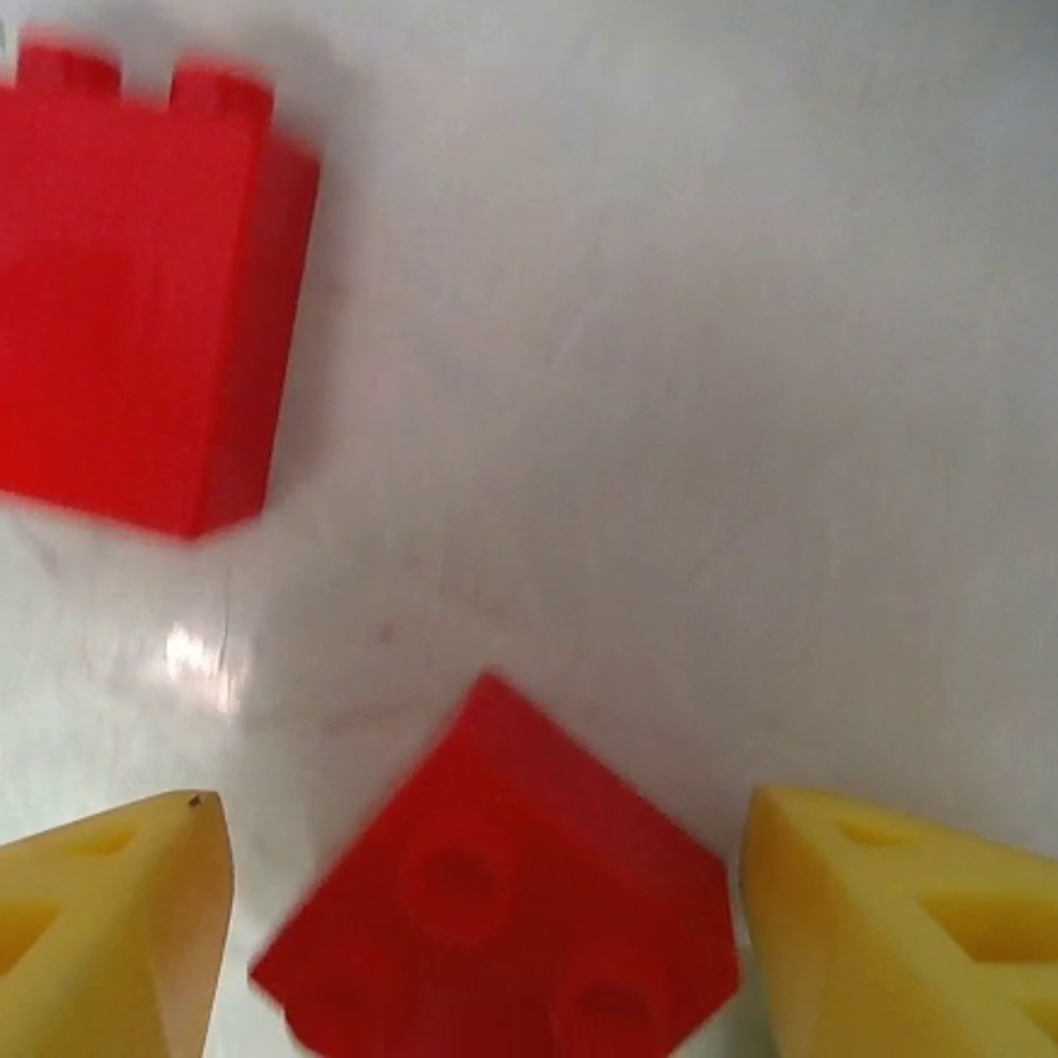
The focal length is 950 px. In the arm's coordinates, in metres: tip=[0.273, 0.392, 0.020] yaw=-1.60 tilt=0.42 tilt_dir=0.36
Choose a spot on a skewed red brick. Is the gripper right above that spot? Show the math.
Skewed red brick: at (504, 894)
Going straight down, the gripper lands at: (483, 838)
Gap right in the image ≈ 0.004 m
Gap up in the image ≈ 0.003 m
Image right, in the arm's axes = (cos(yaw), sin(yaw)) = (cos(-1.60), sin(-1.60)) = (-0.029, -1.000)
Image up, in the arm's axes = (-sin(yaw), cos(yaw)) = (1.000, -0.029)
Move = gap right × image right + gap up × image up = 0.004 × (-0.029, -1.000) + 0.003 × (1.000, -0.029) = (0.003, -0.004) m
Target = tip + move = (0.273, 0.392) + (0.003, -0.004) = (0.276, 0.388) m
Distance to move = √(0.003² + (-0.004)²) = 0.005 m
Lined up (within 0.02 m)? 0.005 < 0.02, so yes
